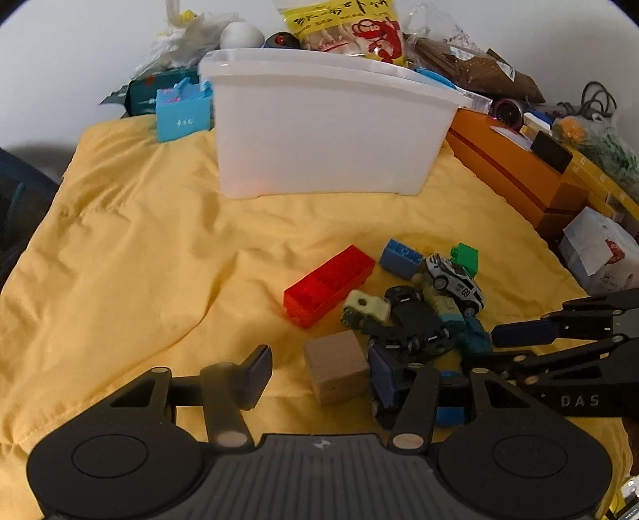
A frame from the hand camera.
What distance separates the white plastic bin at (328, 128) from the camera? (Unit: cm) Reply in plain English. Judging by eye, the white plastic bin at (328, 128) is 24.3 centimeters from the camera.
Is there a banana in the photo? No, there isn't
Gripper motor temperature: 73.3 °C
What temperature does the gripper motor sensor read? 73.3 °C
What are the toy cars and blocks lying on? A yellow cloth
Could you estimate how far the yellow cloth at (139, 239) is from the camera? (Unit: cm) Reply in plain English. The distance between the camera and the yellow cloth at (139, 239) comes out to 21.5 centimeters.
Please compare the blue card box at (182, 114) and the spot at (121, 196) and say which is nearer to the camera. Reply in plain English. Between the blue card box at (182, 114) and the spot at (121, 196), the lens is nearest to the spot at (121, 196).
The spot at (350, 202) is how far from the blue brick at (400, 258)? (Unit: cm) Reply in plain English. The blue brick at (400, 258) and the spot at (350, 202) are 10.2 centimeters apart.
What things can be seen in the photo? There is a white plastic bin, toy cars, toy bricks, a brown block, an orange box, plastic packets and a black gripper on and around a yellow cloth.
